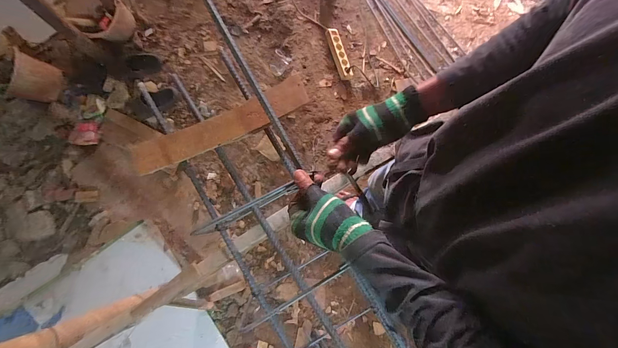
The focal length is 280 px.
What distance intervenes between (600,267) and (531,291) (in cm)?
6.5

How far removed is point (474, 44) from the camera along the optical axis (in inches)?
55.33

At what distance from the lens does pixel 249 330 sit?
1.318 metres

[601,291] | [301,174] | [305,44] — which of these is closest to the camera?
[601,291]

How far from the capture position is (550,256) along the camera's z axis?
0.989 ft

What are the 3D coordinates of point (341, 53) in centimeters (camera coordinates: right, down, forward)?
(16.1, -59.5, 138.9)

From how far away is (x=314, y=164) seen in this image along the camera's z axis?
52.13 inches

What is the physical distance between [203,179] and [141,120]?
1.528 ft

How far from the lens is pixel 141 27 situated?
1.474 metres

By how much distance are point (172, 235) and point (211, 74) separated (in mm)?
829

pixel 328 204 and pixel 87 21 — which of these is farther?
pixel 87 21

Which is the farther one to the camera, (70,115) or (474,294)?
(70,115)

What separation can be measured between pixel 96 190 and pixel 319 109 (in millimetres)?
1195

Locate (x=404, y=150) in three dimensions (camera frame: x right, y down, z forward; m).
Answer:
(0.187, -0.045, 0.551)

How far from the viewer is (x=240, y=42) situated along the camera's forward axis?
1.433 meters

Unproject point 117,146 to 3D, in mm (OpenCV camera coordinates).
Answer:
(-990, -144, 1457)

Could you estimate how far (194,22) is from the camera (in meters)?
1.450

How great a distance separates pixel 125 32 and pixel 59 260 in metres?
1.199

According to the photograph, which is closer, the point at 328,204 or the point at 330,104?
the point at 328,204

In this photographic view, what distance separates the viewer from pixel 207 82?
1.447 metres

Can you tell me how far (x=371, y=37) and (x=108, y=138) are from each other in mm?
1448

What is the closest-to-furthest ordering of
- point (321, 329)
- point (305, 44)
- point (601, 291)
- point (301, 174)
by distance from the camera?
point (601, 291) → point (301, 174) → point (321, 329) → point (305, 44)

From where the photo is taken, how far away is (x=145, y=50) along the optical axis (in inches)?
56.64
